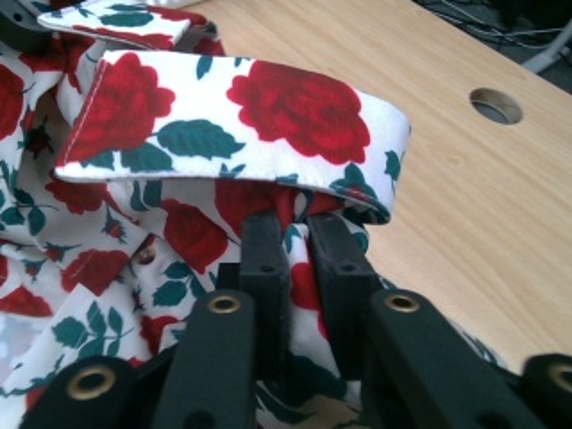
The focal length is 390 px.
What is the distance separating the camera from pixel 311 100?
0.338 feet

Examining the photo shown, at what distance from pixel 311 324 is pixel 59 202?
189 mm

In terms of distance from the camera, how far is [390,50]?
0.396 meters

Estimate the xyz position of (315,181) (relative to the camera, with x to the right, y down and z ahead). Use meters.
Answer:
(0.007, -0.008, 0.094)

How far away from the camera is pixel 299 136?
0.315ft

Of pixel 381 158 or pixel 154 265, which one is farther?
pixel 154 265

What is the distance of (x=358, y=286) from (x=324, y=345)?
15 millimetres

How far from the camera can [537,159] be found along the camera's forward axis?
1.114 feet

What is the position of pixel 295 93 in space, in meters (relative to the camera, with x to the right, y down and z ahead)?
(0.002, -0.032, 0.102)

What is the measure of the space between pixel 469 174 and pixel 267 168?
26.8cm

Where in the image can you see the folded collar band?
[297,226]

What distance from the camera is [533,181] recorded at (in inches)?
12.74

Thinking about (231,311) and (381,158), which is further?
(381,158)

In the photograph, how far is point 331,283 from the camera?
0.265ft

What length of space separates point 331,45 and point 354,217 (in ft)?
1.034

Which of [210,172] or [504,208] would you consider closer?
[210,172]

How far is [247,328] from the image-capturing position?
0.215ft

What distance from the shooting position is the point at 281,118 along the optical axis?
0.097 m
